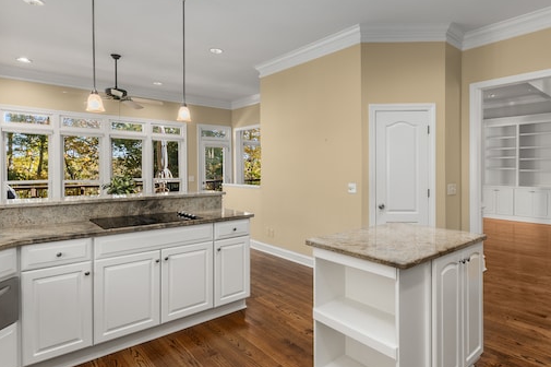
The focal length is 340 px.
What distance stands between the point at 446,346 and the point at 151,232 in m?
2.14

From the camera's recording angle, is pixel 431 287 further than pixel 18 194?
No

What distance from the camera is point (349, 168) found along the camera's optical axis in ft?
13.2

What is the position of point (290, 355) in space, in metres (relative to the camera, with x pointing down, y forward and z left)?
(1.25, 2.51, -0.12)

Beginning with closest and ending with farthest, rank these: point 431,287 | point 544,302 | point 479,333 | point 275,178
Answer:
point 431,287, point 479,333, point 544,302, point 275,178

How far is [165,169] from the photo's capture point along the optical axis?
24.3 ft

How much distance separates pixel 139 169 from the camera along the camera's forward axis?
23.2ft

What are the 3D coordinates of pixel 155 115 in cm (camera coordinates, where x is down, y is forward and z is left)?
(-145, 715, 252)

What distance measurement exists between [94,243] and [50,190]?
4566 mm

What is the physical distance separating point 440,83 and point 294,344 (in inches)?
124

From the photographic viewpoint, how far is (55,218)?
2735 mm

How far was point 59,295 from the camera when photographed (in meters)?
2.31

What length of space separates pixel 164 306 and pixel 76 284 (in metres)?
0.67

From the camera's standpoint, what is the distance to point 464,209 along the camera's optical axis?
398 cm

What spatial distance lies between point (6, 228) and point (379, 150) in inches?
139

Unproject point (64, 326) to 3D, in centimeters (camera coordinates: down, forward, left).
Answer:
(94, 234, 139)

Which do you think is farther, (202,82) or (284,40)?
(202,82)

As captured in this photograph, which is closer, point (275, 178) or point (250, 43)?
point (250, 43)

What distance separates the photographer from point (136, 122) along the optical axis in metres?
6.94

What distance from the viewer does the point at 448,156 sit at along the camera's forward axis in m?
3.80

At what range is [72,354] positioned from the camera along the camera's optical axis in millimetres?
2438

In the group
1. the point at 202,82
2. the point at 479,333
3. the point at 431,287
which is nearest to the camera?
the point at 431,287

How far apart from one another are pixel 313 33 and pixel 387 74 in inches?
40.4
